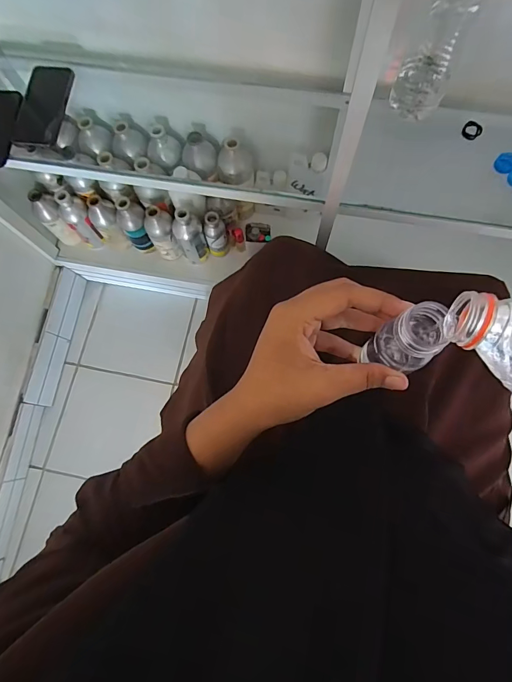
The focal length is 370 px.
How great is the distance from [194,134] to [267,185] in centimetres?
21.3

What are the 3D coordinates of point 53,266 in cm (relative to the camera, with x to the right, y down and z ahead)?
(-56.4, -20.7, 103.8)

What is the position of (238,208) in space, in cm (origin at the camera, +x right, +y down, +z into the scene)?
(-4.5, -34.0, 96.0)

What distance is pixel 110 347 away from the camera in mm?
1120

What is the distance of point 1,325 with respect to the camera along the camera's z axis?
34.40 inches

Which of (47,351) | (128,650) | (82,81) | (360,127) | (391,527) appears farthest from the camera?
(47,351)

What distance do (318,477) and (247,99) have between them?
2.615ft

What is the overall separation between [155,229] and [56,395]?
0.558 metres

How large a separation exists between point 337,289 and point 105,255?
947 millimetres

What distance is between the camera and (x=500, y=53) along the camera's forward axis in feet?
2.182

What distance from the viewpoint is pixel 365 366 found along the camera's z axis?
0.266m

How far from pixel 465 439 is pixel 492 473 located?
0.196 feet

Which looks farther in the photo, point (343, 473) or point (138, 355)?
point (138, 355)

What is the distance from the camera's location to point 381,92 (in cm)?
67.6

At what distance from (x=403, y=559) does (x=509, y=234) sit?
649mm

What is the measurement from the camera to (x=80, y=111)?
2.807 ft

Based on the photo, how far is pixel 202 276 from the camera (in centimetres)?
105.5

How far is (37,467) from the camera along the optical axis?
1016 mm

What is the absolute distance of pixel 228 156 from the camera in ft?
2.809

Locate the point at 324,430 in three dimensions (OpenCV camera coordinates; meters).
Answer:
(0.071, 0.093, 0.387)

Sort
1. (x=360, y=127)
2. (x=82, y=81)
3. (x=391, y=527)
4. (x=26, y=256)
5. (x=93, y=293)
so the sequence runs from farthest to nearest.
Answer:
(x=93, y=293) > (x=26, y=256) > (x=82, y=81) > (x=360, y=127) > (x=391, y=527)

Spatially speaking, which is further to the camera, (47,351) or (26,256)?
(47,351)
